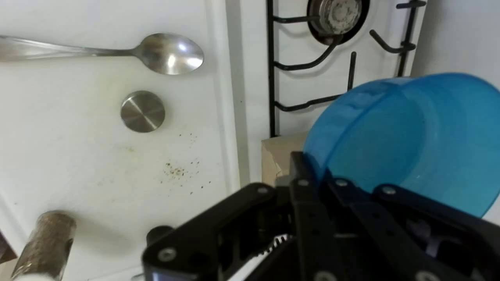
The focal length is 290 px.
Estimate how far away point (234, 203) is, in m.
0.110
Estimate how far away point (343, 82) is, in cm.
46.4
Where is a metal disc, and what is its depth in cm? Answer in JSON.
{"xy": [143, 111], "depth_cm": 30.2}
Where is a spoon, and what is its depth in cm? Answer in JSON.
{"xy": [103, 52], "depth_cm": 27.4}
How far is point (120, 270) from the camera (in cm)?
41.6
